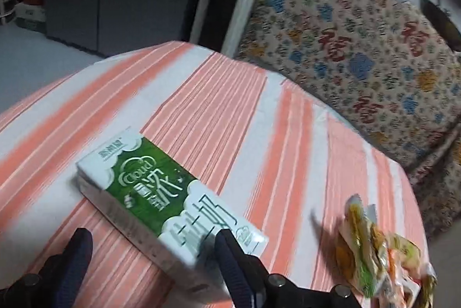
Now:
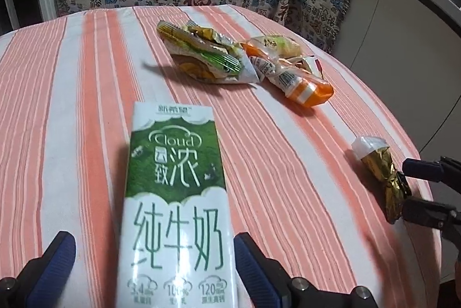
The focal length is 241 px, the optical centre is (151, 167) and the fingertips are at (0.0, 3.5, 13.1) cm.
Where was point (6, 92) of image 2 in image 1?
[182, 132]
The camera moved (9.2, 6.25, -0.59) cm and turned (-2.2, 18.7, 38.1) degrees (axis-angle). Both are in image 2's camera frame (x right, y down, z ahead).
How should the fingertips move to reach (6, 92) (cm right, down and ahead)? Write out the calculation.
Match in image 1: (182, 132)
Lens distortion: too large to triangulate
Depth ≈ 21.4 cm
Right of the camera ≈ -15.6 cm
Down from the camera ≈ -8.0 cm
Offset = (right, down, depth) - fingertips = (-15.6, -8.0, 21.4) - (0.0, 3.5, 13.1) = (-15.6, -11.5, 8.3) cm
Between the fingers? no
